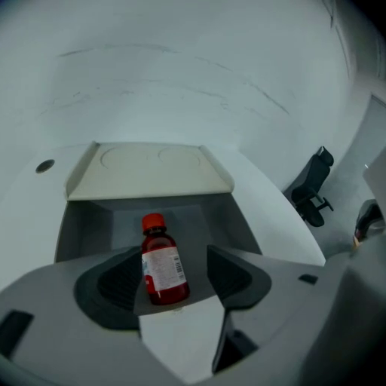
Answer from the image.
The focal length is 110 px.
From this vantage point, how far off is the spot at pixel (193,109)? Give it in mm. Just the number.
343
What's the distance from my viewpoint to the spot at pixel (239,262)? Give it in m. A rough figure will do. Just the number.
0.06
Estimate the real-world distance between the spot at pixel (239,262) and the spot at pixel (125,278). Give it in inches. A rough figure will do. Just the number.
3
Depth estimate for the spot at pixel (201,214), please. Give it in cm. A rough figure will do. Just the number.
22
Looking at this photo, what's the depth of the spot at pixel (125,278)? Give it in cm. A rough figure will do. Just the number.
5
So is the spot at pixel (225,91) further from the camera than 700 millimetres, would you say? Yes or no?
no
